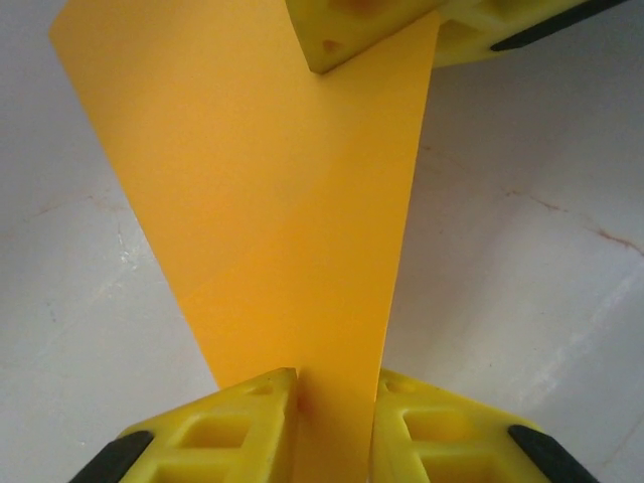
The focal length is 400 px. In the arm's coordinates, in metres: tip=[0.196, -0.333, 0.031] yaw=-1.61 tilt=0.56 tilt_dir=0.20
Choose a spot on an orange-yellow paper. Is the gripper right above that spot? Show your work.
Orange-yellow paper: at (265, 171)
Where the gripper would land: (329, 388)
Error right in the picture ≈ -0.017 m
Error up in the picture ≈ 0.055 m
Picture right, in the arm's axes = (cos(yaw), sin(yaw)) = (cos(-1.61), sin(-1.61)) = (-0.039, -0.999)
Picture up, in the arm's axes = (-sin(yaw), cos(yaw)) = (0.999, -0.039)
Move = error right × picture right + error up × picture up = -0.017 × (-0.039, -0.999) + 0.055 × (0.999, -0.039) = (0.056, 0.015) m
Target = tip + move = (0.196, -0.333) + (0.056, 0.015) = (0.252, -0.318) m
Length of the move = √(0.056² + 0.015²) = 0.058 m
Lined up (within 0.02 m)? 0.058 ≥ 0.02, so no
